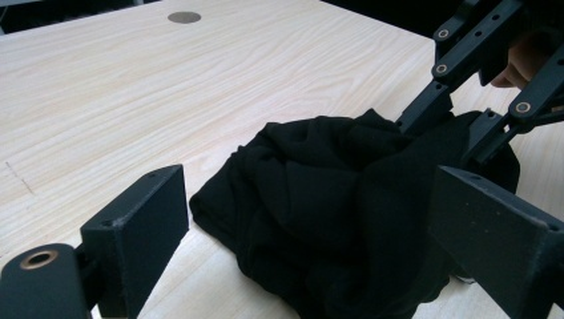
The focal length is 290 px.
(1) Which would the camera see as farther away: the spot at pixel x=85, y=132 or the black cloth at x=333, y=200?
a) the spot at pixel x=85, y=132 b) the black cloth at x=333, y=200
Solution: a
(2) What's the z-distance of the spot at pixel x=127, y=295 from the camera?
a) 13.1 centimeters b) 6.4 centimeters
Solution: b
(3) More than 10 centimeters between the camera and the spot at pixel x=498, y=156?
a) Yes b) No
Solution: a
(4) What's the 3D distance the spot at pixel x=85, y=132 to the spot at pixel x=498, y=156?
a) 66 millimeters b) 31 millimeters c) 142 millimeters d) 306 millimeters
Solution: d
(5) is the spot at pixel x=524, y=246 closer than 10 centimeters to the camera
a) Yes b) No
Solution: a
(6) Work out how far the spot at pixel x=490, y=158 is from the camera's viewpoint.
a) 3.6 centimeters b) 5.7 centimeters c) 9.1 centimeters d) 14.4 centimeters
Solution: d
